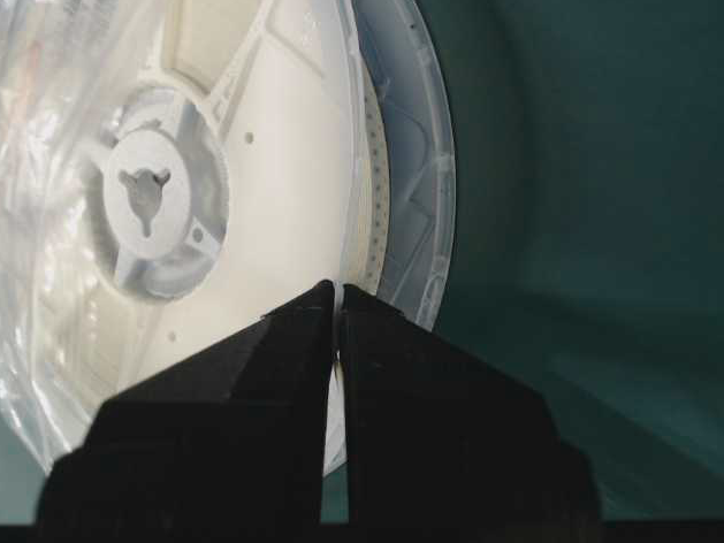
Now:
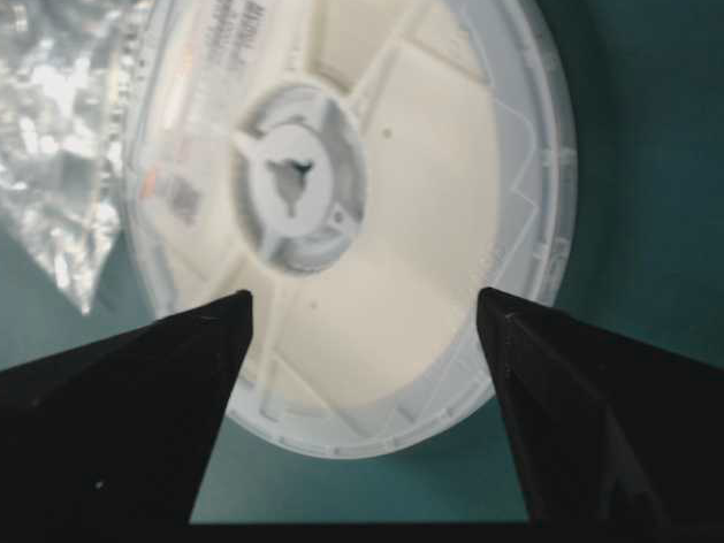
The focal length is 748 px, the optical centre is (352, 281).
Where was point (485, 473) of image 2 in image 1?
out of view
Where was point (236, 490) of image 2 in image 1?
out of view
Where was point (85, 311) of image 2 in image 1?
hidden
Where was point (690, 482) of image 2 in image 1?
on the gripper
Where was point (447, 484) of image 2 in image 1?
out of view
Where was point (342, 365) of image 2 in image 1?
out of view
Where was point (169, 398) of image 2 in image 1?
on the gripper
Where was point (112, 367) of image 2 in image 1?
on the gripper
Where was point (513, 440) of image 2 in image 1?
on the gripper
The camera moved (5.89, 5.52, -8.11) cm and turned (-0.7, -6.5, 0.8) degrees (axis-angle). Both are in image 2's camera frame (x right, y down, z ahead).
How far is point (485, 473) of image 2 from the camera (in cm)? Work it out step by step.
Match in image 1: out of view, so can't triangulate
Depth by eye ~ 21.9 cm
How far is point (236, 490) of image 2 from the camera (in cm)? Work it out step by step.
Match in image 1: out of view, so can't triangulate
Depth by eye ~ 29.8 cm
